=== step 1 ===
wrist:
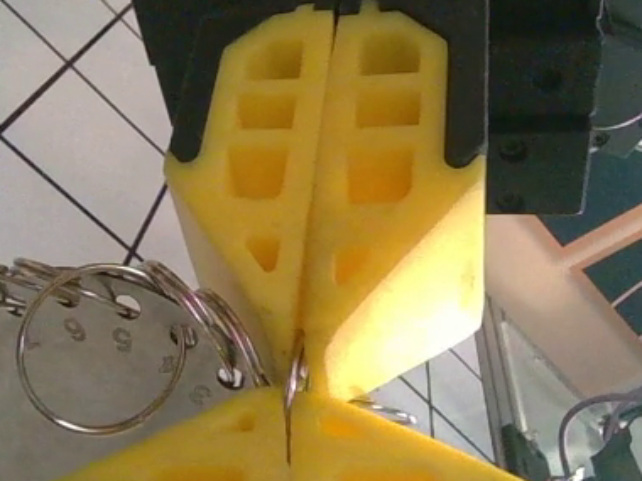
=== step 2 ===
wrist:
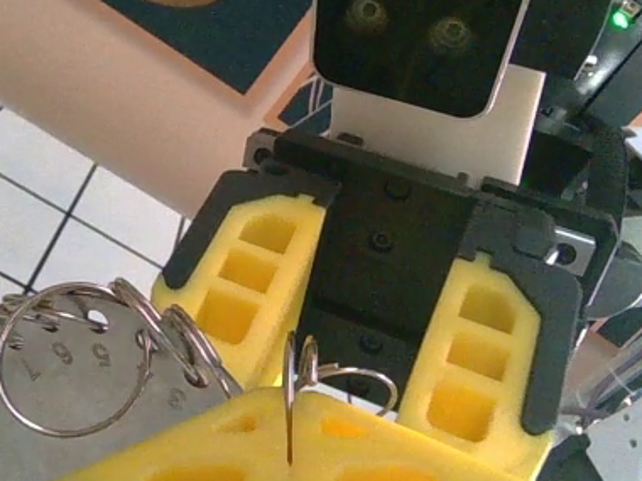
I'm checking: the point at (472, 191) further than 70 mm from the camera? Yes
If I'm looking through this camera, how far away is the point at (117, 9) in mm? 630 mm
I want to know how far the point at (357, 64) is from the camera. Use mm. 153 mm
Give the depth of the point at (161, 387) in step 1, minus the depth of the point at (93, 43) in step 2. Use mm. -529 mm
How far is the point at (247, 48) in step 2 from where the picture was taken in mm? 661 mm
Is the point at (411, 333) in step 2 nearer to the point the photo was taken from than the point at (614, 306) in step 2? Yes
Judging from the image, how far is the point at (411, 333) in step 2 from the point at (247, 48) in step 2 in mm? 537 mm
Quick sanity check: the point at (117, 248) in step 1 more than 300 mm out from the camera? Yes
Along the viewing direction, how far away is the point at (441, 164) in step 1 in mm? 100 mm
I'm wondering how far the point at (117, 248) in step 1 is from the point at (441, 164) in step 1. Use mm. 310 mm
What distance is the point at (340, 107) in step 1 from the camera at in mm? 109 mm
